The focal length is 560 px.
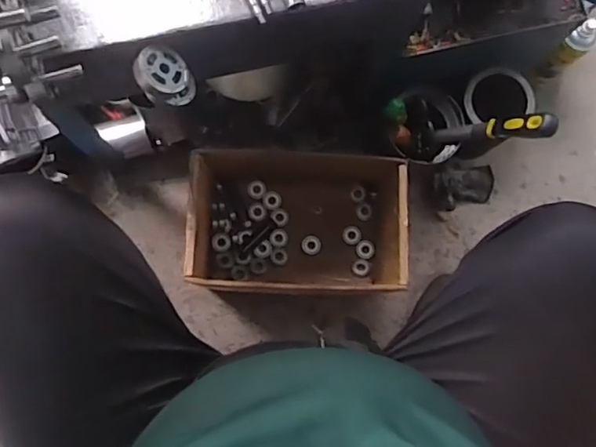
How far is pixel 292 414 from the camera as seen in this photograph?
0.410 metres

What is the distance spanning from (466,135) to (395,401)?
1.611ft

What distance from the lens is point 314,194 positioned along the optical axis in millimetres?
975

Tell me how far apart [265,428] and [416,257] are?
26.31 inches

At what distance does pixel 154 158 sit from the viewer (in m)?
0.969

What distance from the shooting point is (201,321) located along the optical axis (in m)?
0.953

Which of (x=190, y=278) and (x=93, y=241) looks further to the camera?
(x=190, y=278)

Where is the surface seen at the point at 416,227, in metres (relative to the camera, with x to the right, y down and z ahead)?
(0.212, 0.008, 1.011)

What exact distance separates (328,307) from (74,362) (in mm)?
537

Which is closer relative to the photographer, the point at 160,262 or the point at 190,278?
the point at 190,278

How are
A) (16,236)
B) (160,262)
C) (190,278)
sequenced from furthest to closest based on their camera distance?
(160,262) → (190,278) → (16,236)

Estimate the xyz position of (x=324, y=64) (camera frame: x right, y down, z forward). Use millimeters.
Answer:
(40, -243, 862)

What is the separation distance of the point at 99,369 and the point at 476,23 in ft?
2.193

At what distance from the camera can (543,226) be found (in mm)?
552

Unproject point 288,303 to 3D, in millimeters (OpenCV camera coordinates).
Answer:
(-18, 146, 1021)

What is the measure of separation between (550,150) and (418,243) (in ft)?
0.999

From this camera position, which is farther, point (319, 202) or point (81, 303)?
point (319, 202)

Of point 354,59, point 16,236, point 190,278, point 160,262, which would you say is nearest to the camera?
point 16,236

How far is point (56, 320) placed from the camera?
1.710ft

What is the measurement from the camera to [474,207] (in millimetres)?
1006

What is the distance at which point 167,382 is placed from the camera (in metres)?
0.560

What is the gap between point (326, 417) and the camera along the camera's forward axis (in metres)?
0.413

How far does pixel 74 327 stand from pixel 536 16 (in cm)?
72.9
